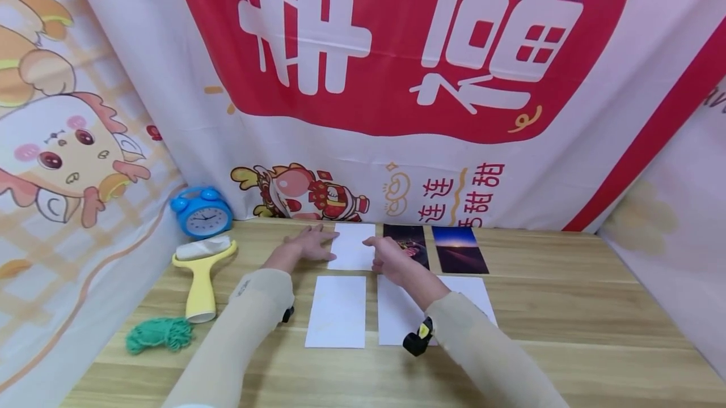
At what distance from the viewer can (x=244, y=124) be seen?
1.809 feet

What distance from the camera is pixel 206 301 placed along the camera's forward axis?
489mm

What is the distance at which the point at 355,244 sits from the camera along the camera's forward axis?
2.128ft

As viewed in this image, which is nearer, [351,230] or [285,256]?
[285,256]

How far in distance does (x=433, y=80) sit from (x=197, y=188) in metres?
0.554

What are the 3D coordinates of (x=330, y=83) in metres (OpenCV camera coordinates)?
(-0.065, -0.226, 0.460)

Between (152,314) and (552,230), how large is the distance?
2.987ft

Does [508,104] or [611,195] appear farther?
[611,195]

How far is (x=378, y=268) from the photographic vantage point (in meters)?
0.553

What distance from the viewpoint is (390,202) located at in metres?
0.657

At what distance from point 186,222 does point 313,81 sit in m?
0.447

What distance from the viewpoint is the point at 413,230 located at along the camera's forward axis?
69.1 centimetres

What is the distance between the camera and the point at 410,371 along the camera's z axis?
1.436 ft

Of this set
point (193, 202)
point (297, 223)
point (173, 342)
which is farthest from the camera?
point (297, 223)

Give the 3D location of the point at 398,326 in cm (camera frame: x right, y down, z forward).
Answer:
(5.4, 24.9, 49.6)

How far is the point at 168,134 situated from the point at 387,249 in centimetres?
49.8

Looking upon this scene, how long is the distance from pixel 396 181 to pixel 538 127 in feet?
0.984

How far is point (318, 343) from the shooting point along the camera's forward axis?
46.3 cm

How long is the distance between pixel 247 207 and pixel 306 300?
1.076ft

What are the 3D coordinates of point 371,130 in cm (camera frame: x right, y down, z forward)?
(0.5, -15.5, 52.1)

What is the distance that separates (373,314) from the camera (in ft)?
1.676

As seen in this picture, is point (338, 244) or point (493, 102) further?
point (338, 244)

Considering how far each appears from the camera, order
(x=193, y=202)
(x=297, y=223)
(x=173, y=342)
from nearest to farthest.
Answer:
(x=173, y=342)
(x=193, y=202)
(x=297, y=223)
